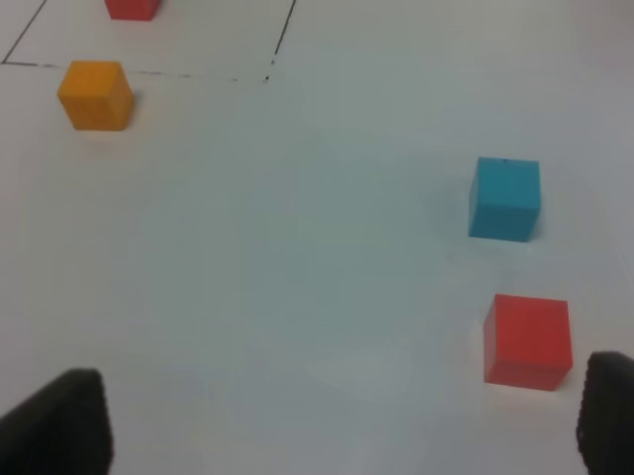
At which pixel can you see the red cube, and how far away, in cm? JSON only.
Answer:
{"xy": [527, 339], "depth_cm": 33.8}

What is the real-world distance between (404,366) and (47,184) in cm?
29.7

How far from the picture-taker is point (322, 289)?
1.312 ft

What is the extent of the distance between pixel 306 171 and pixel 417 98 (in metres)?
0.121

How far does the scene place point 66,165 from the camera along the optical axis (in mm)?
470

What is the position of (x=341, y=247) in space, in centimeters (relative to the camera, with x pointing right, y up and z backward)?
(1.5, -0.7, -41.9)

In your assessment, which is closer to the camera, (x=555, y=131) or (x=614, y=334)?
(x=614, y=334)

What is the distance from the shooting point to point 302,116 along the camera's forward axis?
0.496m

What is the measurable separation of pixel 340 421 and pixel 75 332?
0.176m

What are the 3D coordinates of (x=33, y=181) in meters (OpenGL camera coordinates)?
(-0.217, 0.043, -0.461)

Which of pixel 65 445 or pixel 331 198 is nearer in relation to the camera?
pixel 65 445

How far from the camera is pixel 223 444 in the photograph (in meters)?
0.343

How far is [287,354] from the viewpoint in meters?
0.373

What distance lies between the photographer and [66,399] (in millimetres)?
102

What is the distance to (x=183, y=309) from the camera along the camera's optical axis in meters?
0.394

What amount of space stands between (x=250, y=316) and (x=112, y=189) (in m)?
0.155

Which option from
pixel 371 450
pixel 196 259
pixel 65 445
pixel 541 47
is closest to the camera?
pixel 65 445

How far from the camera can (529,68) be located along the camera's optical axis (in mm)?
523
